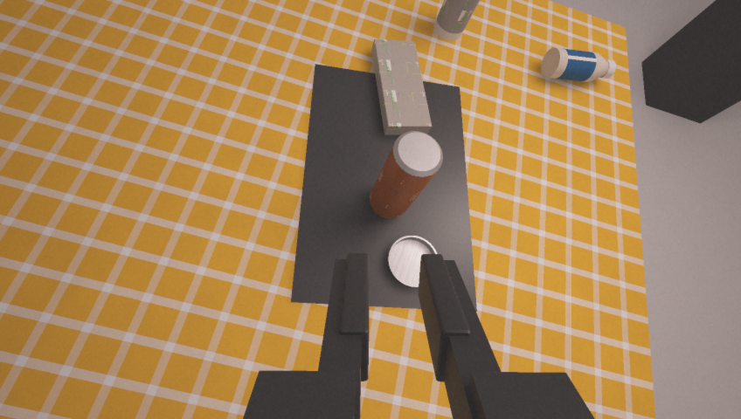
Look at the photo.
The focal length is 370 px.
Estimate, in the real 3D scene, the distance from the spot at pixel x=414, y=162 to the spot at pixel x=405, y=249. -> 14.3 centimetres
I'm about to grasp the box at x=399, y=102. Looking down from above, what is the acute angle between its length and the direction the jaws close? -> 83°
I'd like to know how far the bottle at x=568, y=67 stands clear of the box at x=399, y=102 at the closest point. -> 23.4 centimetres
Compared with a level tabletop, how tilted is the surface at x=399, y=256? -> 0°
